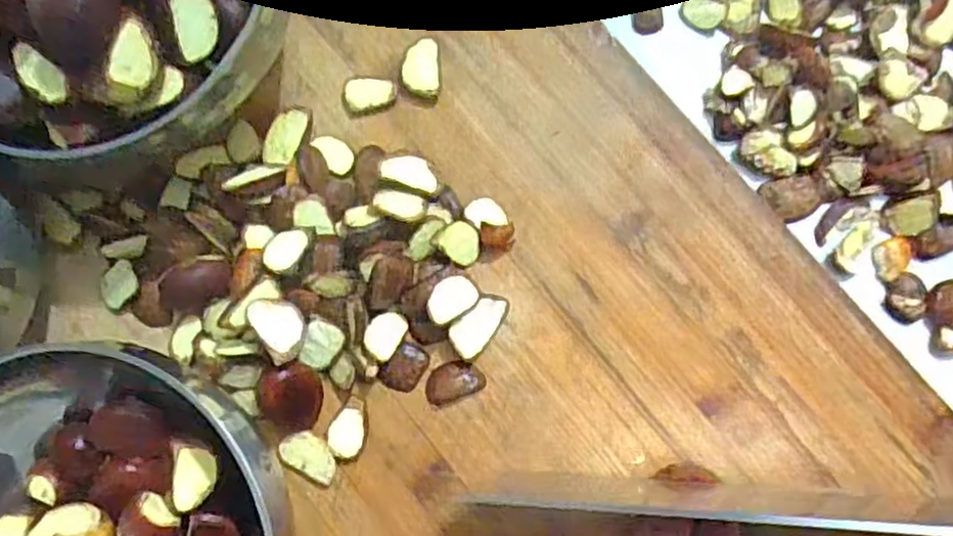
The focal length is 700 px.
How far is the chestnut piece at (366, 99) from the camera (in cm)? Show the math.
Edge pixels: (341, 96), (397, 96)
Real span ≈ 2.4 cm
Span in the image = 397 - 341 = 56 px
Depth = focal length × real span / span in the image = 700 × 2.4 / 56 = 30.0 cm
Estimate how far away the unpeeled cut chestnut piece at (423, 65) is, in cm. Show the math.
Edge pixels: (422, 37), (426, 99)
Real span ≈ 2.6 cm
Span in the image = √((426 - 422)² + (99 - 37)²) = 62 px
Depth = focal length × real span / span in the image = 700 × 2.6 / 62 = 29.4 cm
